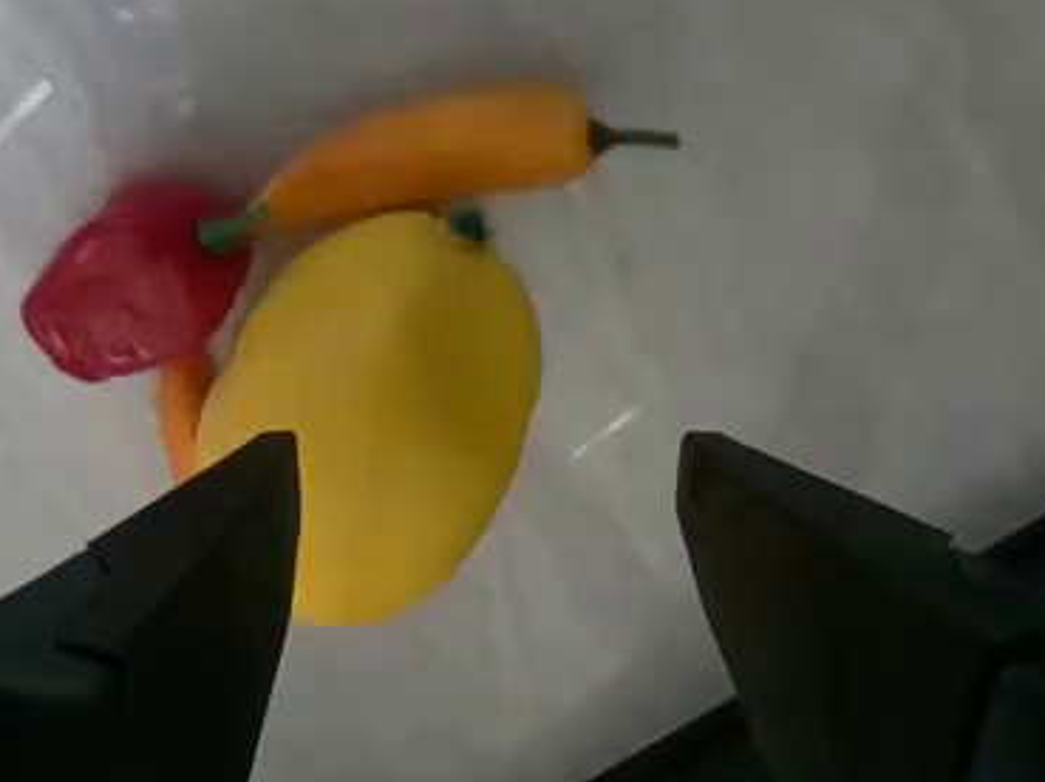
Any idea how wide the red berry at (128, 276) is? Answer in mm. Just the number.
26
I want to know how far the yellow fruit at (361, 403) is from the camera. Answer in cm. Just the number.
12.6
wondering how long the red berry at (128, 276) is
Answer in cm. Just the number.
3.8
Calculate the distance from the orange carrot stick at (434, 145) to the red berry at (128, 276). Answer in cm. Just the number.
5.0
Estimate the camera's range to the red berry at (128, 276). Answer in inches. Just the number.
5.4
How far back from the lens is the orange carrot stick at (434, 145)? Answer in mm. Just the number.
142
